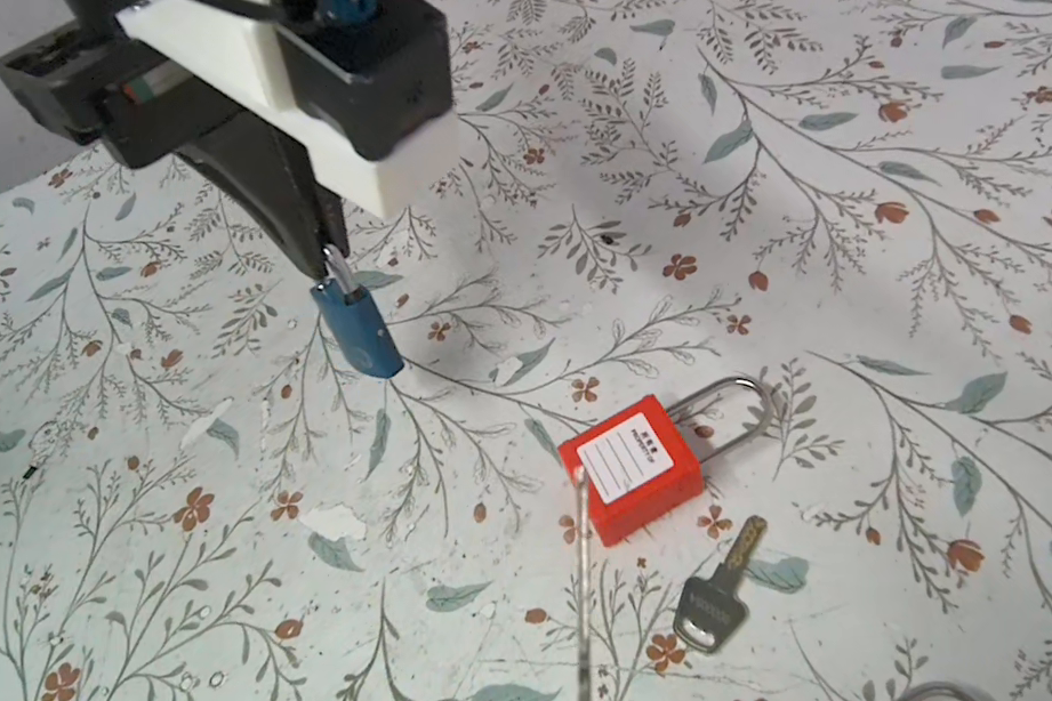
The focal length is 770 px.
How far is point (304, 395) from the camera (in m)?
0.376
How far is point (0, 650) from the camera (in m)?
0.323
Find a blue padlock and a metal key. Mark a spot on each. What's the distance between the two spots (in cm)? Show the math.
Blue padlock: pixel (342, 299), depth ≈ 29.8 cm
Metal key: pixel (707, 618), depth ≈ 27.3 cm
Difference across the image ≈ 17.5 cm
Depth difference = 29.8 - 27.3 = 2.5 cm
Straight-line distance = √(difference across the image² + depth difference²) = √(17.5² + 2.5²) = 17.7 cm
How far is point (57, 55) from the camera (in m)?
0.220
